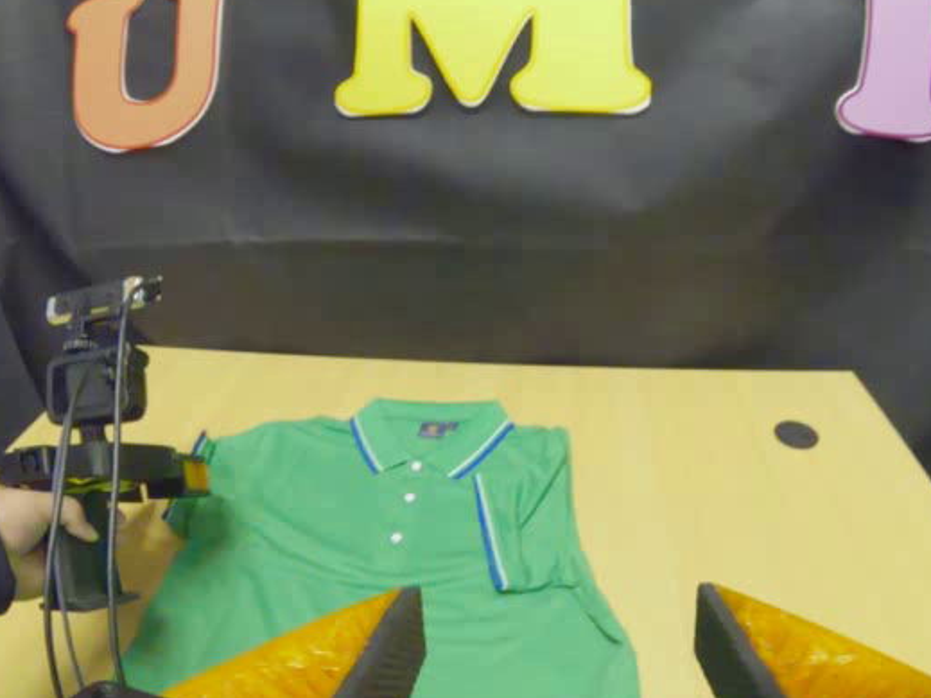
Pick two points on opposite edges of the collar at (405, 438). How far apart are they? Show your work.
Real span: about 16.1 cm
Opposite edges: (354, 437), (501, 440)
Span in pixels = sqrt((501 - 354)^2 + (440 - 437)^2) = 147 px
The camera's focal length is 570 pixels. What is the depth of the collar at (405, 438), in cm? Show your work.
Depth = focal length * real span / span in pixels = 570 * 16.1 / 147 = 62.4 cm
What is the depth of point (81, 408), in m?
0.266
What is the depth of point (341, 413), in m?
0.638
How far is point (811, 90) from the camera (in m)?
0.538
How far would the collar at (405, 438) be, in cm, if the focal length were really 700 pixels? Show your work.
Depth = focal length * real span / span in pixels = 700 * 16.1 / 147 = 76.7 cm
